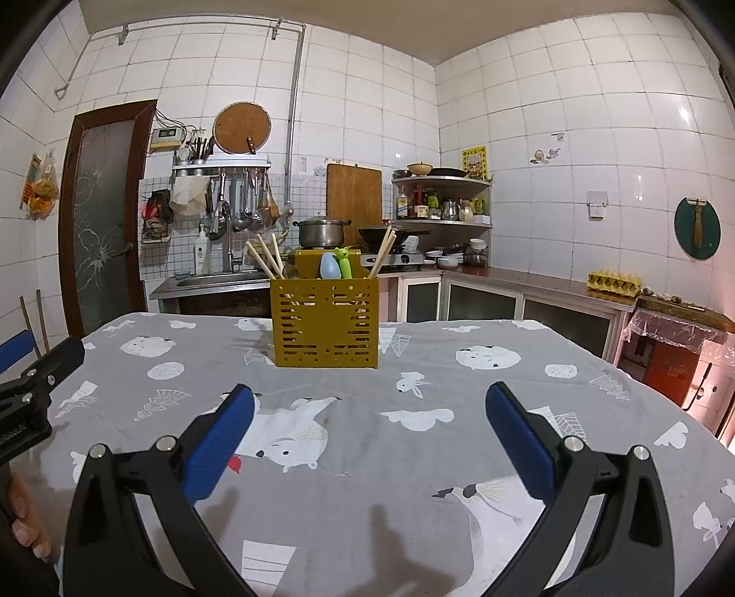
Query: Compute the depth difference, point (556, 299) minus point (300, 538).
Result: It's 3.0 feet deeper.
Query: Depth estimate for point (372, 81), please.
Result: Somewhere near 5.8 feet.
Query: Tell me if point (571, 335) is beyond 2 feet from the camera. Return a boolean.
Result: true
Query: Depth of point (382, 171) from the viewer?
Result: That's 6.6 feet.
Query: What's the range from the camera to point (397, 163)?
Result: The depth is 6.7 feet.
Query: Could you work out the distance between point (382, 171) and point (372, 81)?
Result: approx 2.7 feet
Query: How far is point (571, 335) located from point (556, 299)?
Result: About 0.6 feet, straight-line.
